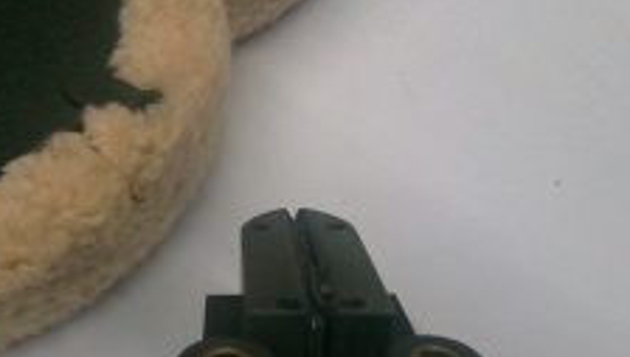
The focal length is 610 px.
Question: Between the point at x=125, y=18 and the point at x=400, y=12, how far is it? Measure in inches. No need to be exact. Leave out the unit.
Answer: 3

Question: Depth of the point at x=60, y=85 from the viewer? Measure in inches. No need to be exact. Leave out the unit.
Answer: 4

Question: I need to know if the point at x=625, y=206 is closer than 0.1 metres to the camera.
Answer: no

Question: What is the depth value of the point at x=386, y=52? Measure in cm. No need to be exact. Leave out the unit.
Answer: 16

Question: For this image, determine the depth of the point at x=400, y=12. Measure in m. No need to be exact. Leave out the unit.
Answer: 0.17

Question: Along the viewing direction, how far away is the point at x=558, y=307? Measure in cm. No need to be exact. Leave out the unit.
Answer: 13

